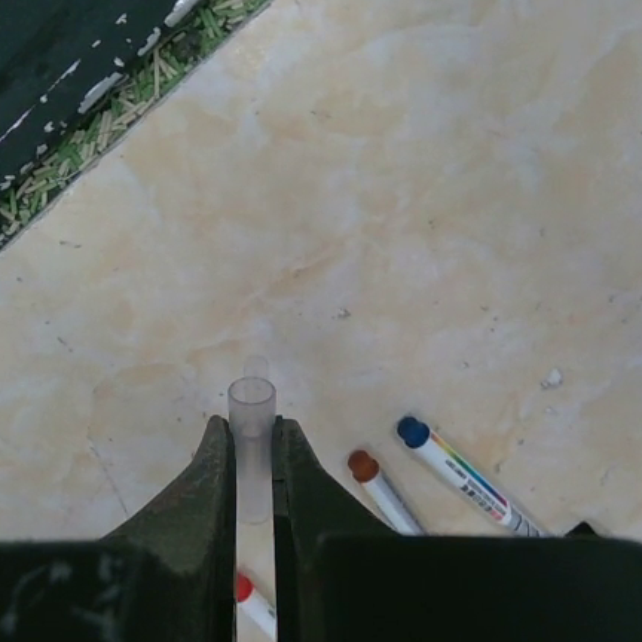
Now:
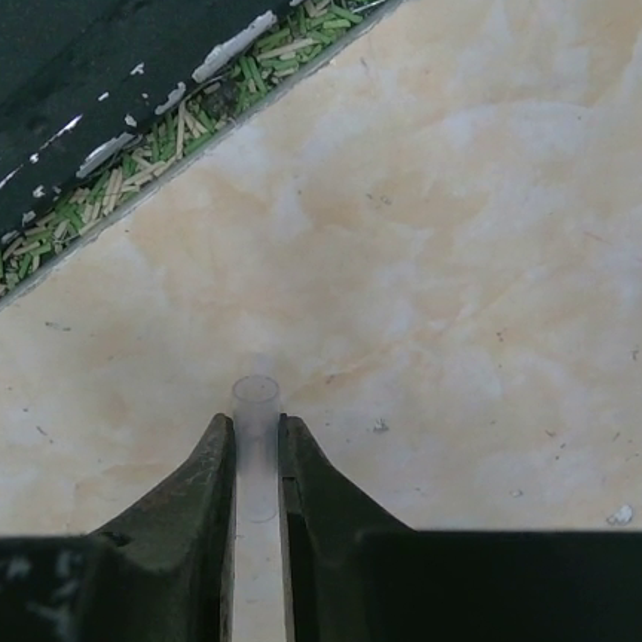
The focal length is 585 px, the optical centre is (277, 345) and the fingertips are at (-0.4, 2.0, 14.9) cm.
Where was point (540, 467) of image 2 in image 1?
[479, 339]
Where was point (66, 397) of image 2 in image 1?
[80, 308]
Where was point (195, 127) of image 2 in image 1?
[168, 70]
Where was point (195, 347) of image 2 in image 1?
[185, 253]
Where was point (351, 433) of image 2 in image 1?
[320, 320]
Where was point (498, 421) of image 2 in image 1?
[440, 300]
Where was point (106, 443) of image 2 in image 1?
[116, 347]
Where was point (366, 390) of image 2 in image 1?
[328, 281]
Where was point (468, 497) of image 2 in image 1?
[424, 371]
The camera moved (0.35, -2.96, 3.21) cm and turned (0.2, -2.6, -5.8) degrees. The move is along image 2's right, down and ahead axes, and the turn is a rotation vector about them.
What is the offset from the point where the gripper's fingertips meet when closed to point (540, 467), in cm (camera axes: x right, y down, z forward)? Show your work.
In image 1: (479, 339)
Lens distortion: small
Without the rotation = (479, 339) rotated by (-0.2, 2.6, 5.8) degrees = (509, 363)
Shift in y = 363 - 467 = -104 px
Pixels from centre = 363 - 345 = 18 px
Depth = (focal length * move down - pixels from centre * move ahead) / shift = (585 * (-2.96) - 18 * 3.21) / (-104) = (-1731.6 - 57.78) / (-104) = -1789.38 / (-104) = 17.2 cm
Right of the camera = (x - centre x) * depth / focal length = (540 - 277) * 17.2 / 585 = 7.7 cm
Down from the camera = (y - centre y) * depth / focal length = (467 - 345) * 17.2 / 585 = 3.6 cm
From the fingertips = (right, down, depth) - fingertips = (7.7, 3.6, 17.2) - (-0.4, 2.0, 14.9) = (8.1, 1.6, 2.3) cm
Between the fingers? no
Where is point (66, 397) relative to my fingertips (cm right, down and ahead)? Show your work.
In image 1: (80, 308)
Lens distortion: small
Without the rotation = (80, 308) rotated by (-0.2, 2.6, 5.8) degrees = (114, 292)
Shift in y = 292 - 397 = -105 px
Pixels from centre = 292 - 345 = -53 px
Depth = (focal length * move down - pixels from centre * move ahead) / shift = (585 * (-2.96) - (-53) * 3.21) / (-105) = (-1731.6 - (-170.13)) / (-105) = -1561.47 / (-105) = 14.9 cm
Right of the camera = (x - centre x) * depth / focal length = (66 - 277) * 14.9 / 585 = -5.4 cm
Down from the camera = (y - centre y) * depth / focal length = (397 - 345) * 14.9 / 585 = 1.3 cm
From the fingertips = (right, down, depth) - fingertips = (-5.4, 1.3, 14.9) - (-0.4, 2.0, 14.9) = (-5.0, -0.7, 0.0) cm
Between the fingers? no
